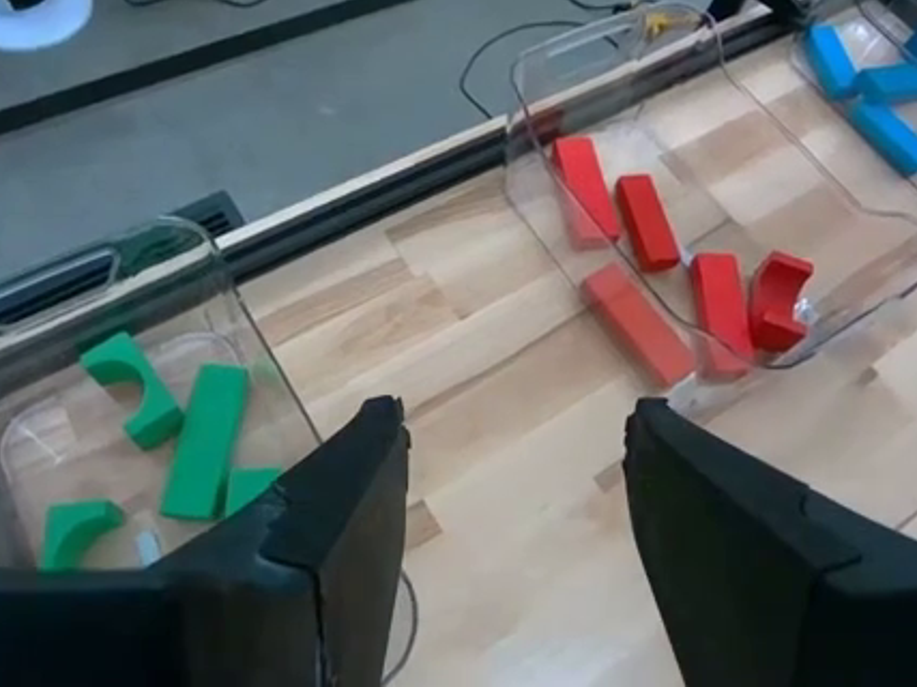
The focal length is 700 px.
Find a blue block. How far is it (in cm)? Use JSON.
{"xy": [885, 132], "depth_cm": 57.5}
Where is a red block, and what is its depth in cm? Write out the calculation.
Location: (617, 301)
Opposite edges: (595, 274), (681, 377)
Size in pixels = sqrt((681 - 595)^2 + (377 - 274)^2) = 134 px
Physical size: about 8.9 cm
Depth = focal length * physical size / size in pixels = 700 * 8.9 / 134 = 46.5 cm
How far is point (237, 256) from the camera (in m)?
0.46
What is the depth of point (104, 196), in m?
1.47
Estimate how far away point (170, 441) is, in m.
0.41
